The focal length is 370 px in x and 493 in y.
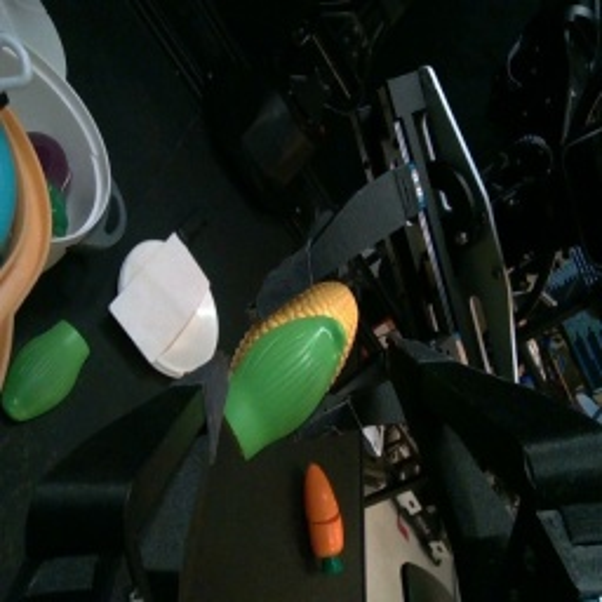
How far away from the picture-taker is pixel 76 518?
0.225 ft

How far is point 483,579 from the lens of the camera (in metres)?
0.10

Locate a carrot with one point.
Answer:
(320, 511)

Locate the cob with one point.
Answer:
[320, 313]

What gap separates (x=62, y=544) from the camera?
2.69 inches

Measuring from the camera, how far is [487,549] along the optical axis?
0.10 meters

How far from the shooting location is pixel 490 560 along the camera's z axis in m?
0.10

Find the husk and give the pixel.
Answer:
(288, 384)
